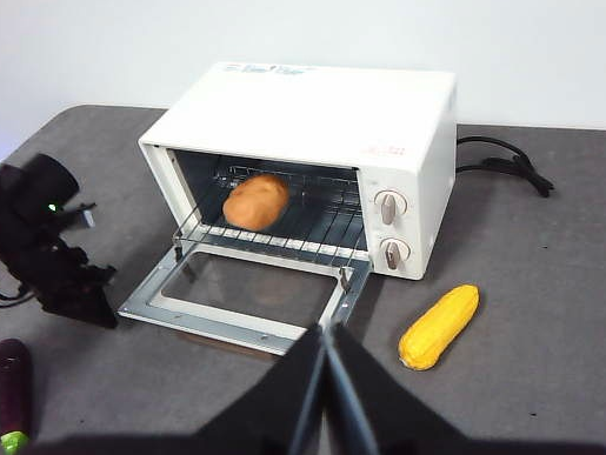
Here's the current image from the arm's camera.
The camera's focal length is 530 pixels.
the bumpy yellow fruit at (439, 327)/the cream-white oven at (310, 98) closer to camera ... The bumpy yellow fruit
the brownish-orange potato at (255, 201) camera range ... 0.670 m
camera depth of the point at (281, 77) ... 0.734 m
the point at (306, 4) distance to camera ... 0.881 m
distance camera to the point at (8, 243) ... 0.596 m
